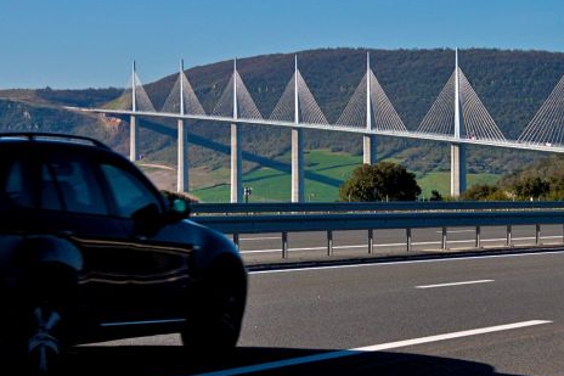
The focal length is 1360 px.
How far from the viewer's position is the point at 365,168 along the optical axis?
61.4 m

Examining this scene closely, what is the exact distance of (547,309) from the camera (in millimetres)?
13790

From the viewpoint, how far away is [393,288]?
1614cm

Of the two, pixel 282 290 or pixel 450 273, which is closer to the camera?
pixel 282 290

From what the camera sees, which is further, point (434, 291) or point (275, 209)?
point (275, 209)

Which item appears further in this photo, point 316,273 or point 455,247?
point 455,247

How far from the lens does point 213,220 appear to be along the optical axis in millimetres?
20516

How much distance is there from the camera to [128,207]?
9.24 meters

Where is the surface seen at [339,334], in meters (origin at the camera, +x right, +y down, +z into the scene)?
(0.49, 1.24, 11.59)

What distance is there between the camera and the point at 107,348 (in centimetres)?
1067

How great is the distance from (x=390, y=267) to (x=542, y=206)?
14069mm

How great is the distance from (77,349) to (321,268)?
9549mm

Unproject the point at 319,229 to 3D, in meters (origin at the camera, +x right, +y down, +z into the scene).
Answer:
(0.61, 0.67, 22.27)

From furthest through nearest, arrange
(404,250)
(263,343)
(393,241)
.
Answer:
1. (393,241)
2. (404,250)
3. (263,343)

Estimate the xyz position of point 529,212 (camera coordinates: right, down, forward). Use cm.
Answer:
(505, 50, 2773)

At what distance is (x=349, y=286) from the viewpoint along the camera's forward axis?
1637cm

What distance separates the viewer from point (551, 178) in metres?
62.3

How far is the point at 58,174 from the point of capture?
8.76 metres

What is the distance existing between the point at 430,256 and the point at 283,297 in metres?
8.69

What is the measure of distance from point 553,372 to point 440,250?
15586 millimetres

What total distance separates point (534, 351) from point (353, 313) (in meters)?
3.02

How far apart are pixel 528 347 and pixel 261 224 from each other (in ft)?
35.2

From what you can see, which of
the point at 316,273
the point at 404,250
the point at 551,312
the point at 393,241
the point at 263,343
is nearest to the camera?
the point at 263,343
